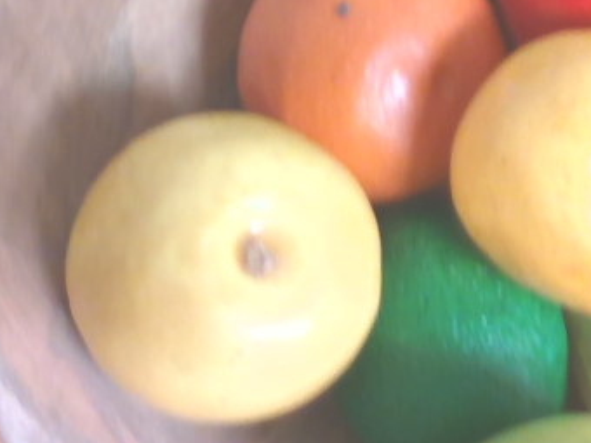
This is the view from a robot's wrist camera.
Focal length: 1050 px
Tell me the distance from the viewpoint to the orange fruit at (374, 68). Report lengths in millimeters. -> 264 mm from the camera.
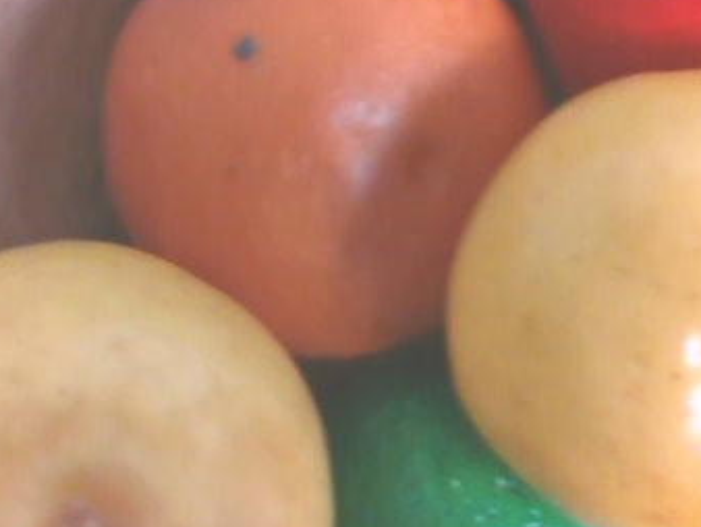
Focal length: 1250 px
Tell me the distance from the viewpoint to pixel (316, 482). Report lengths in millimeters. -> 176 mm from the camera.
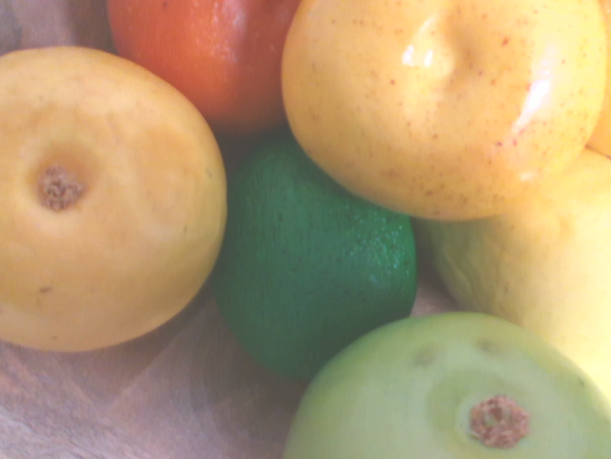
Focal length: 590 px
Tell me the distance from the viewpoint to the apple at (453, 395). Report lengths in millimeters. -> 123 mm from the camera.
